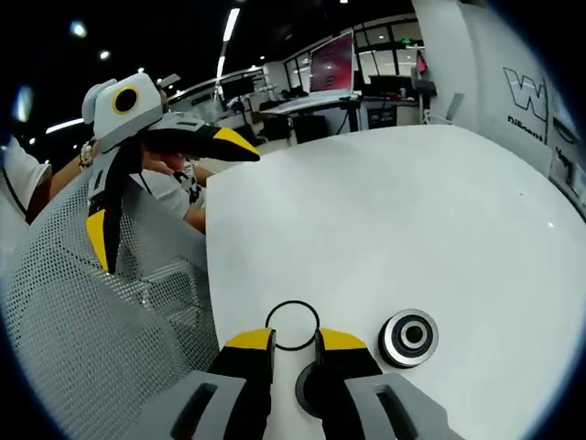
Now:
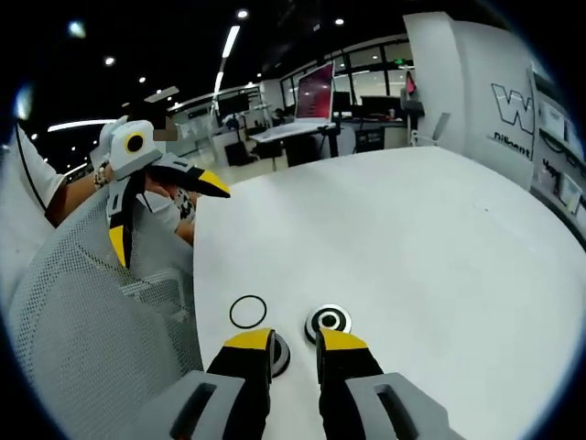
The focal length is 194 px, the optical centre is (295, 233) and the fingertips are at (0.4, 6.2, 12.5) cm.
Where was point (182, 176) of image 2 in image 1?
[190, 138]
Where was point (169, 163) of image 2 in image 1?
[172, 125]
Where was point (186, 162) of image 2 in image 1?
[194, 121]
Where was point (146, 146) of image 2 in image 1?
[142, 103]
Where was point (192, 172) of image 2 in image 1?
[204, 132]
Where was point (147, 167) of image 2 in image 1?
[143, 133]
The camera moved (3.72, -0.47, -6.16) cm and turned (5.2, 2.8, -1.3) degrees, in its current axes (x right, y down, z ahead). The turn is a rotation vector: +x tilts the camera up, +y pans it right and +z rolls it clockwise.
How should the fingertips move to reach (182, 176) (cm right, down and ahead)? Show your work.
In image 1: (190, 138)
Lens distortion: too large to triangulate
Estimated depth ≈ 21.1 cm
Right of the camera ≈ -14.5 cm
Down from the camera ≈ -7.3 cm
From the fingertips = (right, down, depth) − fingertips = (-14.5, -7.3, 21.1) − (0.4, 6.2, 12.5) = (-14.9, -13.5, 8.6) cm
If I closed now, would that point be between the fingertips? no
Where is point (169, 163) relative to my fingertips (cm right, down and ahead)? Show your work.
In image 1: (172, 125)
Lens distortion: too large to triangulate
Estimated depth ≈ 20.8 cm
Right of the camera ≈ -16.9 cm
Down from the camera ≈ -9.3 cm
From the fingertips = (right, down, depth) − fingertips = (-16.9, -9.3, 20.8) − (0.4, 6.2, 12.5) = (-17.3, -15.5, 8.3) cm
If I closed now, would that point be between the fingertips? no
